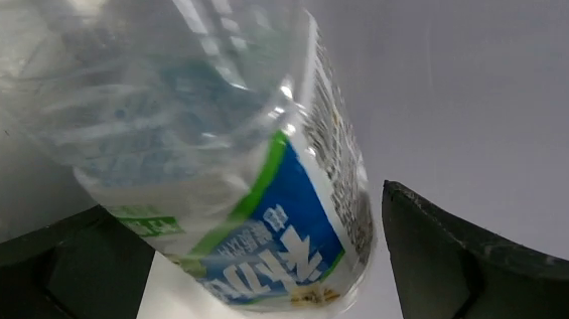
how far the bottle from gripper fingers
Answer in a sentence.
It's 7.1 centimetres.
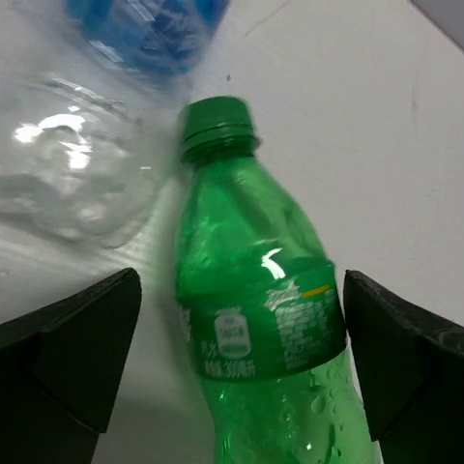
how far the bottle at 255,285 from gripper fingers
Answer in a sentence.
It's 3.8 centimetres.
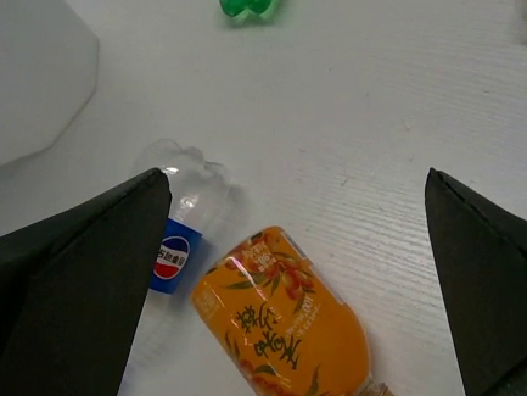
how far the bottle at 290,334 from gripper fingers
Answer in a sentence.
It's 10.8 centimetres.
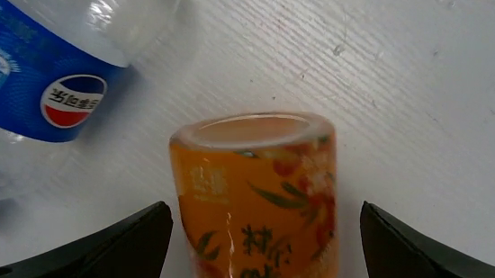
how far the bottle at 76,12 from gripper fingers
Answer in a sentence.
It's 13.5 centimetres.
